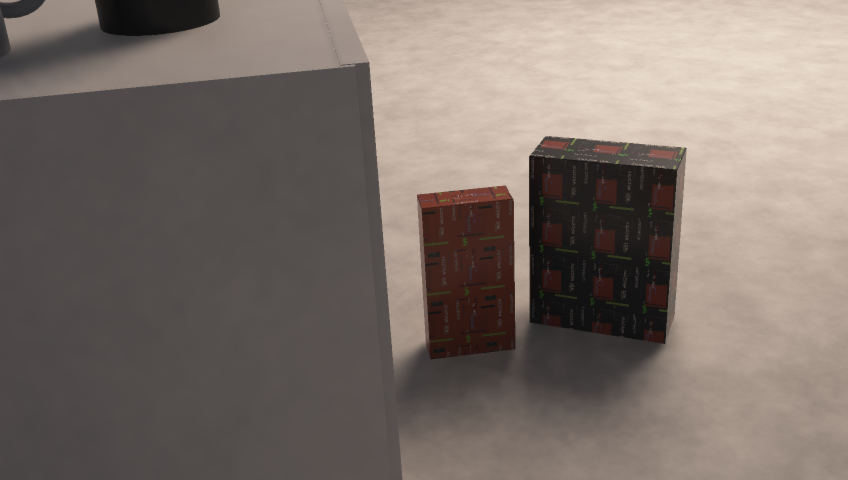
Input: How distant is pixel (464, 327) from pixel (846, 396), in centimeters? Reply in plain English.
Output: Straight line: 39.7cm.
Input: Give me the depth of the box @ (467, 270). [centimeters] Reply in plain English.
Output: I'd estimate 102.5cm.
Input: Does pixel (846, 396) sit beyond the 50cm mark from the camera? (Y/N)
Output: Y.
